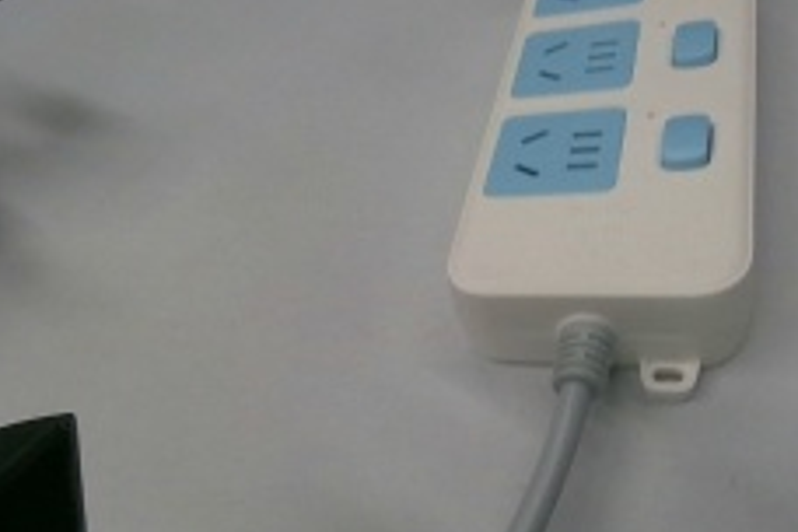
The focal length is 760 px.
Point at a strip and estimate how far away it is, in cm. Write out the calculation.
Location: (603, 155)
Opposite edges: (474, 182), (750, 182)
Size in the image = 750 - 474 = 276 px
True size: about 6.8 cm
Distance = focal length * true size / size in the image = 760 * 6.8 / 276 = 18.7 cm
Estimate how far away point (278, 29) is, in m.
0.363
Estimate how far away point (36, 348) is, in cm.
27.7
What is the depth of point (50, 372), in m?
0.266
